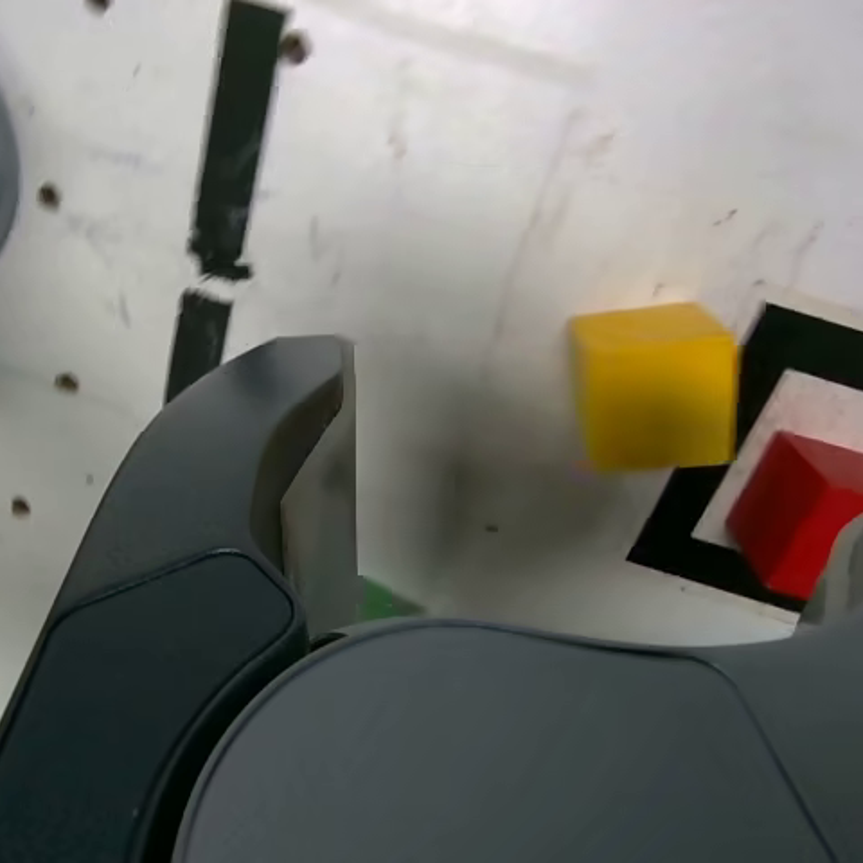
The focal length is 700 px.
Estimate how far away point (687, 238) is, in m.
0.219
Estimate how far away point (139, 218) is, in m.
0.242
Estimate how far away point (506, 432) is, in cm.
25.4
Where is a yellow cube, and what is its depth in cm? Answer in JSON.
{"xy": [655, 369], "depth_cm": 19.8}
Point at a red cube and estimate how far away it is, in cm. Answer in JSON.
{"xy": [808, 486], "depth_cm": 21.5}
